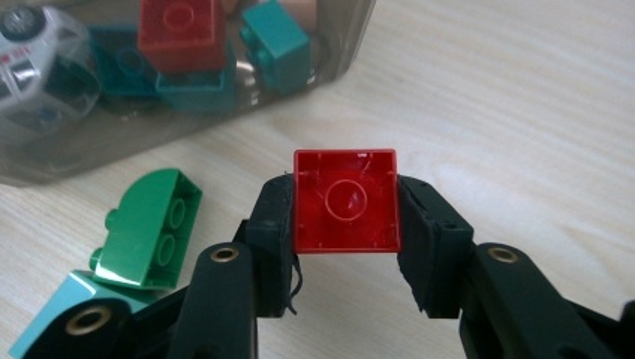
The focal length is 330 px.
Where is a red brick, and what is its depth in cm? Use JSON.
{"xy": [345, 202], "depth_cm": 9.8}
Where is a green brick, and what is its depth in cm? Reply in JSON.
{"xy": [152, 231], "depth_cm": 12.4}
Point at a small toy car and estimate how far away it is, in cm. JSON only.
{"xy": [33, 56], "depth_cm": 13.6}
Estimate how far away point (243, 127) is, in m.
0.174
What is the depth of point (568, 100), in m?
0.185
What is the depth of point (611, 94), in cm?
18.7
